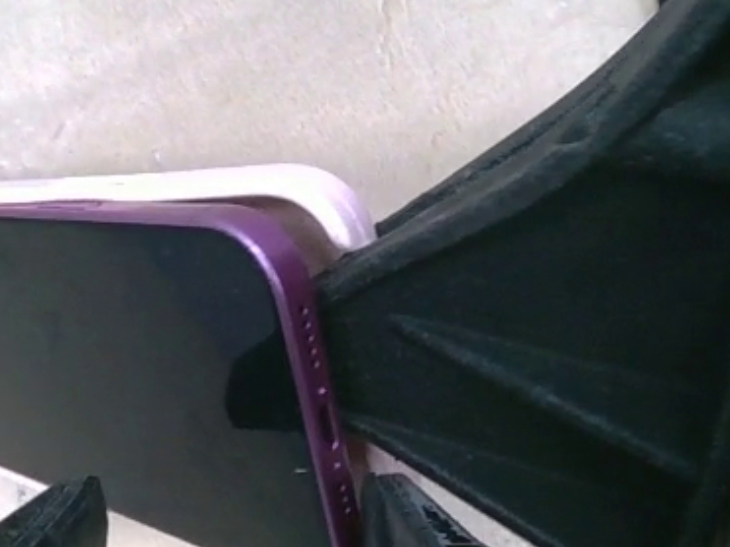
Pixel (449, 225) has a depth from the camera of 114 millimetres.
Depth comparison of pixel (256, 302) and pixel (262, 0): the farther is pixel (262, 0).
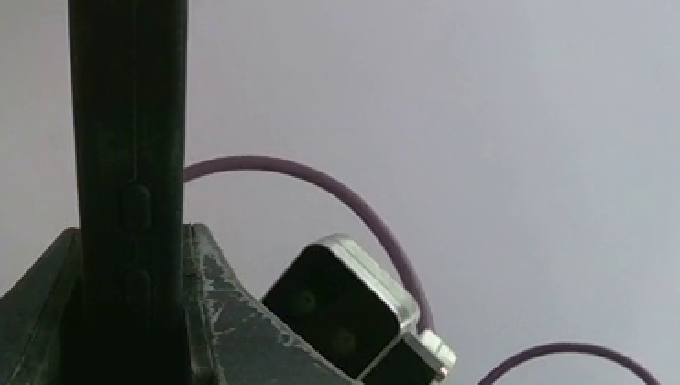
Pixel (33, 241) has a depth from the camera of 776 millimetres.
